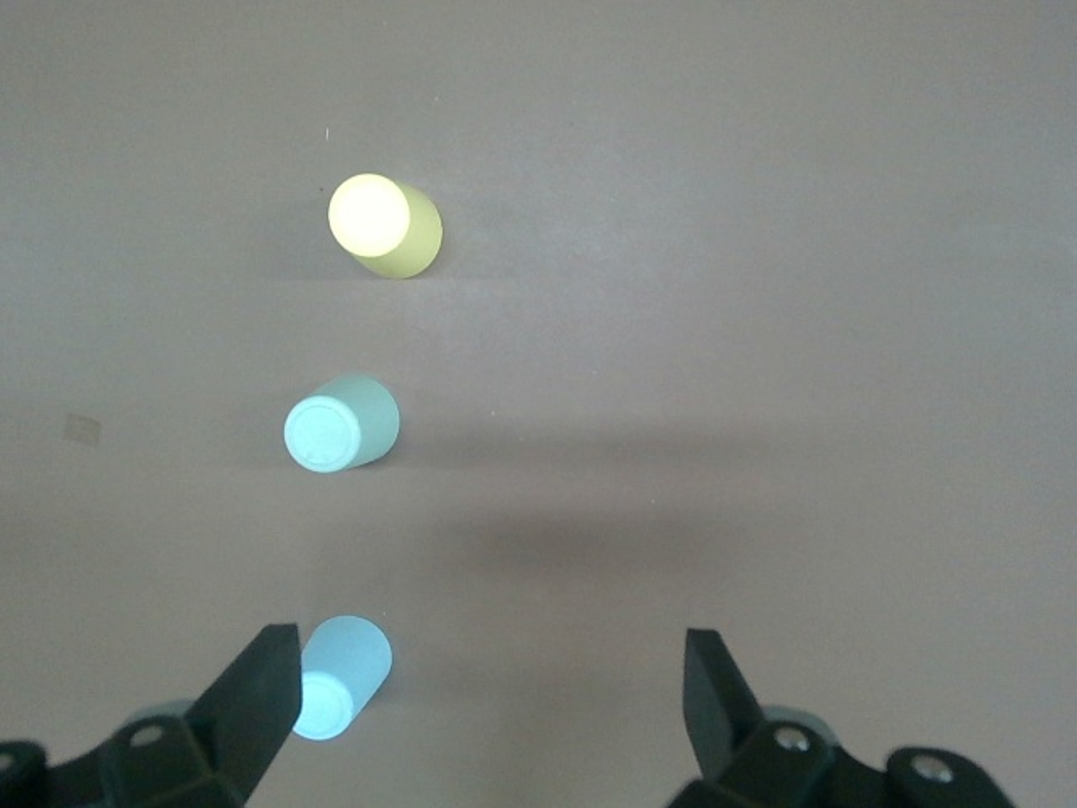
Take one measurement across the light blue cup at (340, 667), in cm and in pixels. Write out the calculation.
Real size ≈ 10.4 cm
Edges: (296, 734), (371, 622)
Apparent size = √((371 - 296)² + (734 - 622)²) = 135 px
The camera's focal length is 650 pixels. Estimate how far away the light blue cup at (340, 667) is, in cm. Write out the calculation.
Distance from the camera = focal length · real size / apparent size = 650 · 10.4 / 135 = 50.1 cm
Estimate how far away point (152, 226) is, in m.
0.534
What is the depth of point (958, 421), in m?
0.543
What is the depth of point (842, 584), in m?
0.562
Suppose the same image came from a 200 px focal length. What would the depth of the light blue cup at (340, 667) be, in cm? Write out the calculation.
Distance from the camera = focal length · real size / apparent size = 200 · 10.4 / 135 = 15.4 cm
